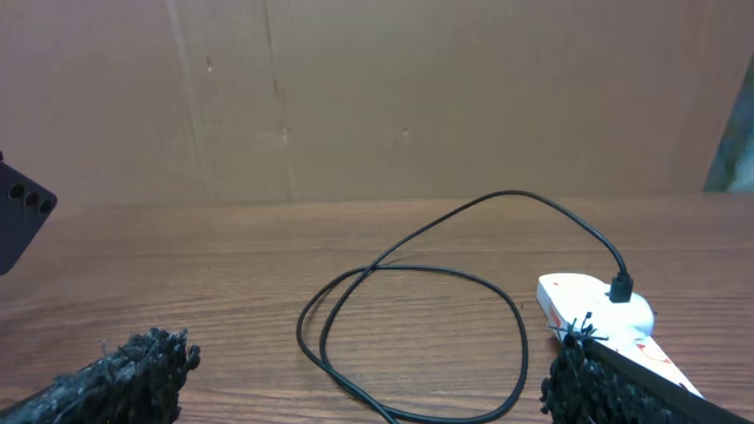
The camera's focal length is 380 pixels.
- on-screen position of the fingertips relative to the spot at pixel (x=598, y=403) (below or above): above
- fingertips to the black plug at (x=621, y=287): 26.9 cm
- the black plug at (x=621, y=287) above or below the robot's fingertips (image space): above
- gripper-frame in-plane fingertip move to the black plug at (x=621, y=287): 18.6 cm right and 10.1 cm down
